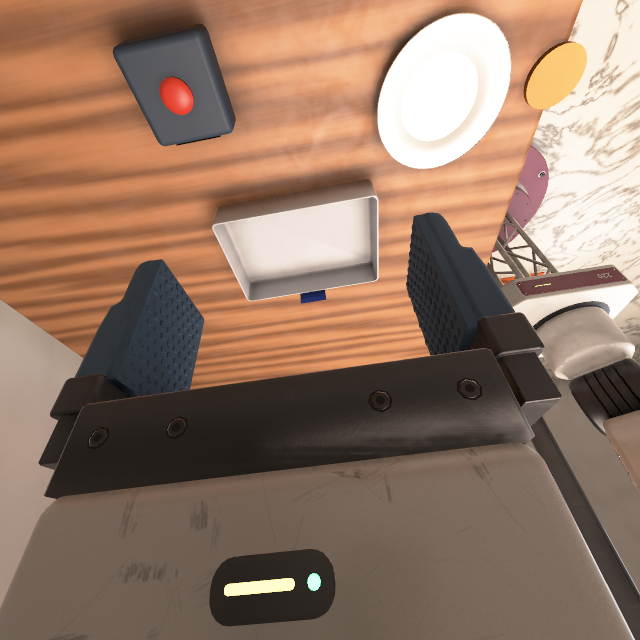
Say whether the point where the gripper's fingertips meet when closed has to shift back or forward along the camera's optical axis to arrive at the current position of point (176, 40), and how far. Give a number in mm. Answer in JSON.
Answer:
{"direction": "forward", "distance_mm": 189}

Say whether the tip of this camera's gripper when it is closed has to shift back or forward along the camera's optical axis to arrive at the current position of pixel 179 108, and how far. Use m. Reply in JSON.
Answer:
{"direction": "forward", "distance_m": 0.228}

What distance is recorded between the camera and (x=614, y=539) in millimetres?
2138

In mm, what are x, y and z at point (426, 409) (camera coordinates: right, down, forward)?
(21, 17, 60)

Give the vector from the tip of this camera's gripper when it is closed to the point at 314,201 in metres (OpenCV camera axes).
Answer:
(0.002, -0.162, 0.341)

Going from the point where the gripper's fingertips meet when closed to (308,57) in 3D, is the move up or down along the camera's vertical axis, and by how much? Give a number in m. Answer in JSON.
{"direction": "up", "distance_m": 0.297}

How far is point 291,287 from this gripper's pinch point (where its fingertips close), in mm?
491

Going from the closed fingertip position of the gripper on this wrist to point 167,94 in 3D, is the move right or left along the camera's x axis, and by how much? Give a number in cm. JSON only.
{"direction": "left", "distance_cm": 16.1}

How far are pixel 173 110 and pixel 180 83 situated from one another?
3.0 cm

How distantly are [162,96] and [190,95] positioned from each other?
0.102ft

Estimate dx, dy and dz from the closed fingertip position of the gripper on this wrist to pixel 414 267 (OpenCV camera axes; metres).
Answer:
(0.047, -0.001, -0.009)

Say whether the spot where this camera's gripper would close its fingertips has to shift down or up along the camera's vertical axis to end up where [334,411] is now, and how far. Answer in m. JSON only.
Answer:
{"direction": "down", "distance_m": 0.038}

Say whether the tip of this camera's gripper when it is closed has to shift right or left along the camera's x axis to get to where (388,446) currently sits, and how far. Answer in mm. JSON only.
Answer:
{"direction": "right", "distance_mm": 23}

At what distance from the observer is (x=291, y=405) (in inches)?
2.55

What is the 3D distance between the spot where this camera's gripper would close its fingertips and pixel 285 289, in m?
0.491

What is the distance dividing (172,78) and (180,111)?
1.21 inches

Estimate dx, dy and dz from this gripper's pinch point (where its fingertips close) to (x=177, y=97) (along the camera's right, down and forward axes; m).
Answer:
(-0.151, -0.232, 0.220)

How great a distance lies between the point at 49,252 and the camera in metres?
0.553

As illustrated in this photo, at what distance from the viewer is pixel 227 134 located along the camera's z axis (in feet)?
1.408

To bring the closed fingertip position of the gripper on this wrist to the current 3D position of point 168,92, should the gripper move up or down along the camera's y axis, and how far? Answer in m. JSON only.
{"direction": "up", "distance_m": 0.235}
